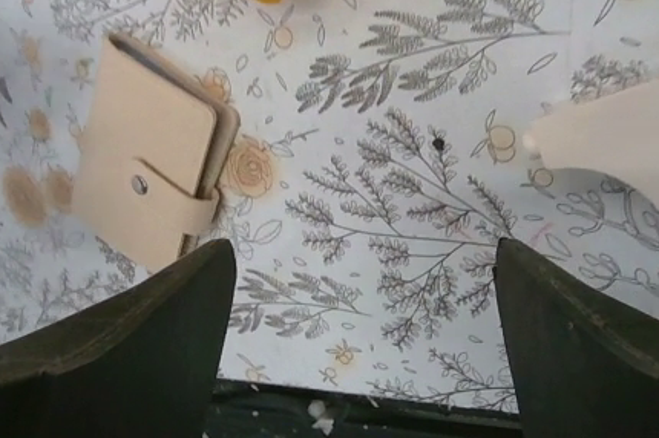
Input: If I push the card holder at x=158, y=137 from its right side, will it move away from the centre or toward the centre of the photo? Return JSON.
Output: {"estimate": "away from the centre"}
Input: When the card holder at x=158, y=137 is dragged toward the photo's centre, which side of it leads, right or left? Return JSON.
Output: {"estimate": "right"}
